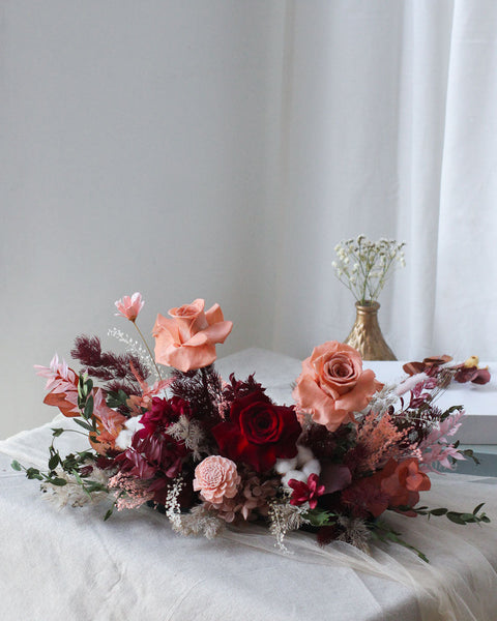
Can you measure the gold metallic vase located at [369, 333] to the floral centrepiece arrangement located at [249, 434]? approx. 73.2 centimetres
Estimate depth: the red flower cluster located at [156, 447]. approx. 95.9 centimetres
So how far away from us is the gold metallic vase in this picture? approx. 164.6 centimetres
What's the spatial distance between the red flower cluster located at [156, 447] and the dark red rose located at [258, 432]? approx. 9.0 centimetres
